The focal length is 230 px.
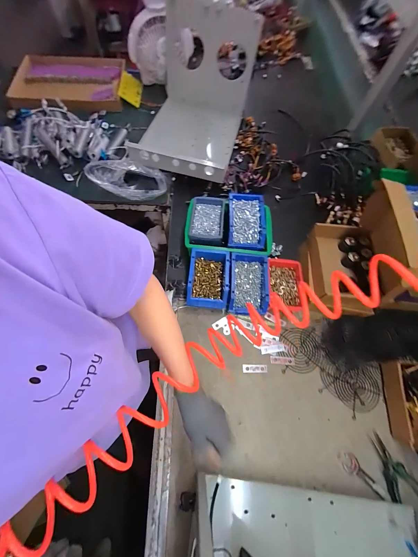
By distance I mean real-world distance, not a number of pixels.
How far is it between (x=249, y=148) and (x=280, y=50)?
0.772 meters

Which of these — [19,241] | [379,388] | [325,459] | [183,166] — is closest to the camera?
[19,241]

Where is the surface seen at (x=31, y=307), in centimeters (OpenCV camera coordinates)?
(-12.7, 2.1, 16.2)

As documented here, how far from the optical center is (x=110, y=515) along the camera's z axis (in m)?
0.561

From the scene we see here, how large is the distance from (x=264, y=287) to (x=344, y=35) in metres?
1.759

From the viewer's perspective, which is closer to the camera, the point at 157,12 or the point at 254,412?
the point at 254,412

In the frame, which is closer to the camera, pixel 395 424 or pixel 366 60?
pixel 395 424

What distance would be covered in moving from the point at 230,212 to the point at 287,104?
87.7 cm

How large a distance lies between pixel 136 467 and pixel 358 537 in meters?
0.528

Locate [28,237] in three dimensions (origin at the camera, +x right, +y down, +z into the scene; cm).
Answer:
(-12.1, -2.7, 15.2)

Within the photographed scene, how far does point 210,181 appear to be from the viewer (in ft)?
2.523

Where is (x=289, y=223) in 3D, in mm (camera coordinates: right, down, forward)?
(279, -191, 781)

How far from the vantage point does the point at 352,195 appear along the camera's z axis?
30.09 inches

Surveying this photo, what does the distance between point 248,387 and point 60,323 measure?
0.490m

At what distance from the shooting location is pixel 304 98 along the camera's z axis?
110.1 centimetres

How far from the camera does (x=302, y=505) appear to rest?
1.504 ft

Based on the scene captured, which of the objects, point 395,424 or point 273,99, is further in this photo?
point 273,99

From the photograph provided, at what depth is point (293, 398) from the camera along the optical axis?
21.66 inches

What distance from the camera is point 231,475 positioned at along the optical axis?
0.465 meters

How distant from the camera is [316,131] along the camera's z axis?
90.2 centimetres

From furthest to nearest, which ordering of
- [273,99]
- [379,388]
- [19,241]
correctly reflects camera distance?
[273,99]
[379,388]
[19,241]

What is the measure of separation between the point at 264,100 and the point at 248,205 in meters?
0.801

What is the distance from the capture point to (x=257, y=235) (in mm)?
634
